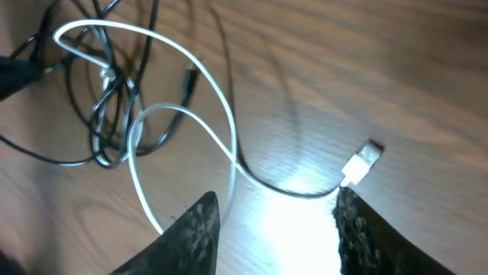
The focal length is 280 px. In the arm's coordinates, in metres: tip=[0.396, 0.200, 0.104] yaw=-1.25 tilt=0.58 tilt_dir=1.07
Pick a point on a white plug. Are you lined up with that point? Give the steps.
White plug: at (356, 168)
Where the gripper would land: (336, 166)
Offset right in the image ≈ 0.014 m
Offset up in the image ≈ 0.000 m
Image right, in the arm's axes = (cos(yaw), sin(yaw)) = (cos(-1.25), sin(-1.25)) = (0.315, -0.949)
Image up, in the arm's axes = (-sin(yaw), cos(yaw)) = (0.949, 0.315)
Move = offset right * image right + offset up * image up = 0.014 * (0.315, -0.949) + 0.000 * (0.949, 0.315) = (0.004, -0.013) m
Goal = tip + move = (0.396, 0.200) + (0.004, -0.013) = (0.400, 0.187) m
Distance to move = sqrt(0.004^2 + (-0.013)^2) = 0.014 m
Lined up (within 0.02 m)? 0.014 < 0.02, so yes
